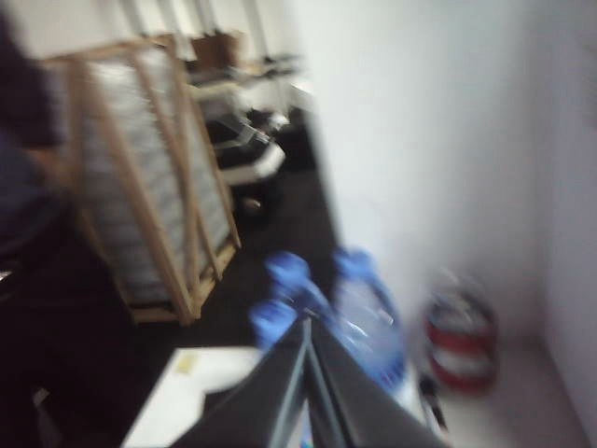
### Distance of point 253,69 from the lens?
I'd estimate 291.0 centimeters.

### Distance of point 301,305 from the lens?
I'd estimate 44.0 centimeters.

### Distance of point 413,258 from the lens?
I'd estimate 44.2 centimeters.

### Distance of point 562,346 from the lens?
I'd estimate 39.7 centimeters.

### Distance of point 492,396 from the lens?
I'd estimate 44.8 centimeters.

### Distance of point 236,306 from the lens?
I'd estimate 177.4 centimeters.

